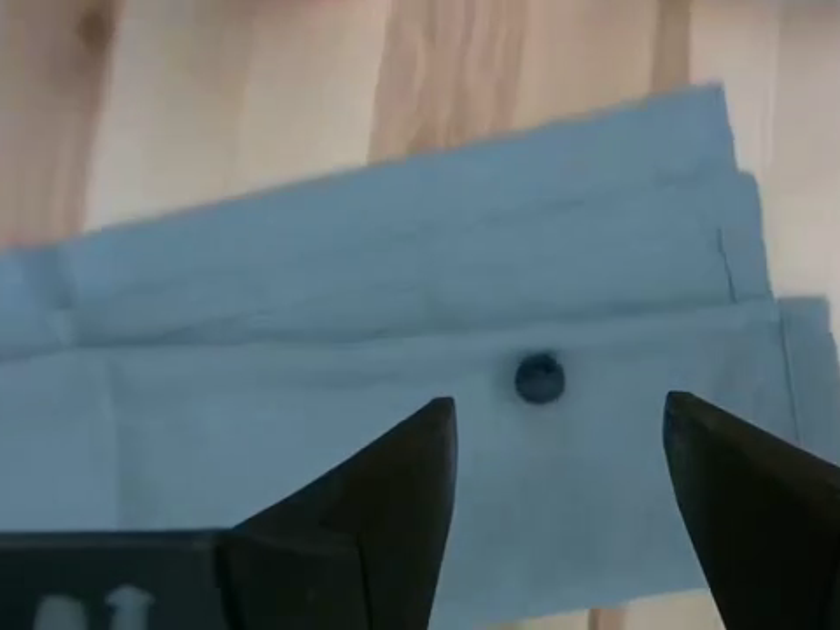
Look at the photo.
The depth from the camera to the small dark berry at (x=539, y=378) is 6.8 inches.
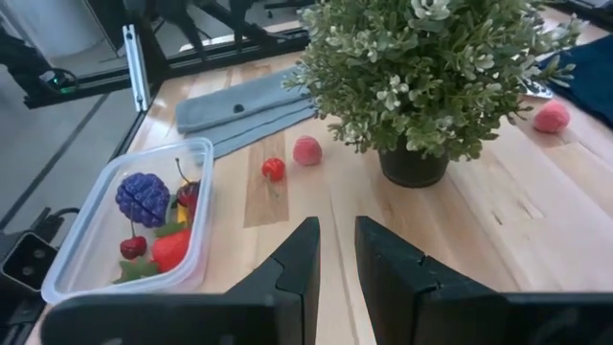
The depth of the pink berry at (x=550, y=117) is 12.6 inches.
